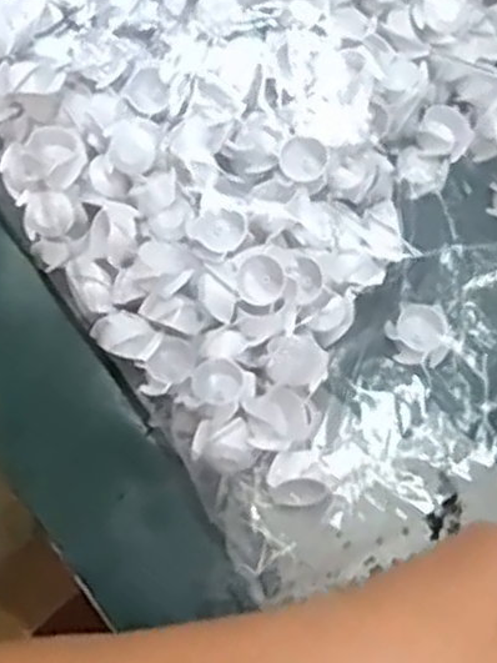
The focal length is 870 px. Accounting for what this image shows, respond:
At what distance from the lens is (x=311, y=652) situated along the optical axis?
32.0cm

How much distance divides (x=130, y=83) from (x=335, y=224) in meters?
0.13

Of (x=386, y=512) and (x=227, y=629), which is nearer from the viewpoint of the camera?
(x=227, y=629)

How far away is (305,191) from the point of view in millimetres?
421

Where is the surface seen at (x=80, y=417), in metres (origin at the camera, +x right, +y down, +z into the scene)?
(-0.082, 0.040, 0.439)

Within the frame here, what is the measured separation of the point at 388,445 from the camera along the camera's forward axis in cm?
43.0

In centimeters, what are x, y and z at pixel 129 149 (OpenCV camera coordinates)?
(-5.9, -9.1, 42.4)

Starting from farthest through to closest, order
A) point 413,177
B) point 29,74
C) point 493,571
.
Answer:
1. point 413,177
2. point 29,74
3. point 493,571

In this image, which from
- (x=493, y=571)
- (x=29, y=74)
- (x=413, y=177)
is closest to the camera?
(x=493, y=571)

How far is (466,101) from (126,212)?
0.20 m

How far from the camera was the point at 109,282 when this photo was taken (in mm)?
433

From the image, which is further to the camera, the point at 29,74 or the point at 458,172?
the point at 458,172

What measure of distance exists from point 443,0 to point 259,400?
0.743ft

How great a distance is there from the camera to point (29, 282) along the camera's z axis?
46.0 cm

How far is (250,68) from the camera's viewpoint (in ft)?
1.43

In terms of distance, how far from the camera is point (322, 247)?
0.43 meters

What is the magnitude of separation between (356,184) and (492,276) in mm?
87

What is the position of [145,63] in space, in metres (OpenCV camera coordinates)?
(-0.053, -0.138, 0.435)

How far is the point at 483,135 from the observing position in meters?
0.47

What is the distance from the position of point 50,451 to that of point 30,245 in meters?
0.10

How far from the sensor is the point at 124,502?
16.75 inches

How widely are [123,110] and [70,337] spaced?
11.9cm
